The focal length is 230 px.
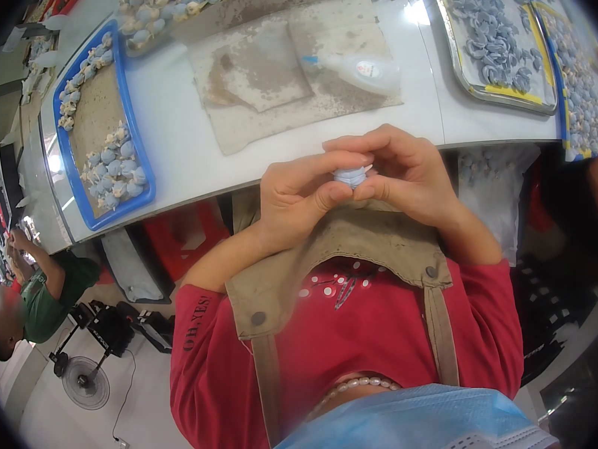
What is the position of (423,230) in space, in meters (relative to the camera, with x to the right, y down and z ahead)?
(0.155, 0.007, 0.257)

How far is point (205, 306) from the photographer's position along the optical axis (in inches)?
10.11

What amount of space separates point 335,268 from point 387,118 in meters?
0.18

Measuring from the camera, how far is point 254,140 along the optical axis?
10.20 inches

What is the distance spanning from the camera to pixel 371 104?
229mm

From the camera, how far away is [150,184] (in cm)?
27.1

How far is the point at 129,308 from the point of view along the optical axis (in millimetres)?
1882

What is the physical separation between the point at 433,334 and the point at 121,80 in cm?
49.9

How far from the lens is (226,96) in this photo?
23.3 cm

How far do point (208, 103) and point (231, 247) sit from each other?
0.595 ft

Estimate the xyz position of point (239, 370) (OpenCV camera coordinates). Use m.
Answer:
(-0.052, 0.127, 0.165)

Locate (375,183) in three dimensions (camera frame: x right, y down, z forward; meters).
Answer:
(0.061, -0.033, 0.174)

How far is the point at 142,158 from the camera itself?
0.858 feet

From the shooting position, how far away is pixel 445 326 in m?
0.15

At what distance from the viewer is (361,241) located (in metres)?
0.19
